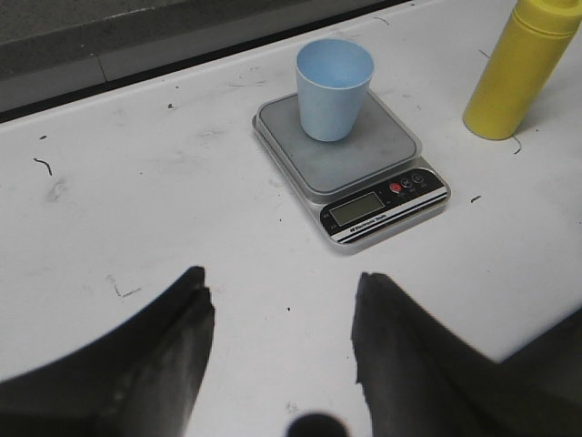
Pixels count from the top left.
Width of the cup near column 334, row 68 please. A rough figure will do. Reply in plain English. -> I'd estimate 6 centimeters.
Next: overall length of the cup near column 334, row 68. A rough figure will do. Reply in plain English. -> I'd put the cup near column 334, row 68 at 10 centimeters.
